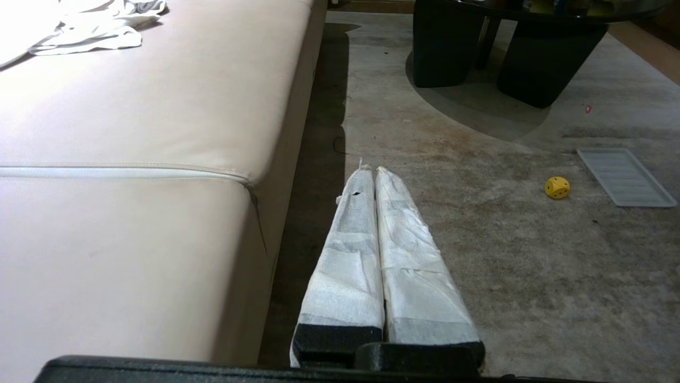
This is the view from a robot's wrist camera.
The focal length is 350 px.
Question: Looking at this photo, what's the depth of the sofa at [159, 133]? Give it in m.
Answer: roughly 0.520 m

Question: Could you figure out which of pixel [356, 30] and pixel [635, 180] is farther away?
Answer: pixel [356, 30]

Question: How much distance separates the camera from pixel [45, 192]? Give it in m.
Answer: roughly 0.424 m

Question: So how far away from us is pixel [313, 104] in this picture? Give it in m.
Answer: roughly 1.393 m

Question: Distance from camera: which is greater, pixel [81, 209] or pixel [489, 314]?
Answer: pixel [489, 314]

